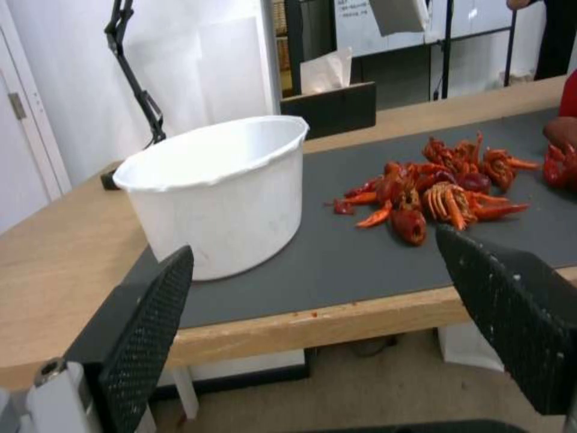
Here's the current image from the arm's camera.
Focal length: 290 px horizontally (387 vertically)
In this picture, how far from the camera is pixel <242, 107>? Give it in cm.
85.3 cm
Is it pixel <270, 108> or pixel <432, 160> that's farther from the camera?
pixel <270, 108>
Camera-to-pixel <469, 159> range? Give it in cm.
41.4 cm
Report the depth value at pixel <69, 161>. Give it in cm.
92.9 cm
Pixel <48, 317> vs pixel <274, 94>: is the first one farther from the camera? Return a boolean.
false
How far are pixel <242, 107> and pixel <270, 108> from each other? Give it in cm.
8.0 cm
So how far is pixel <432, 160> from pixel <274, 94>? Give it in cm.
55.9 cm
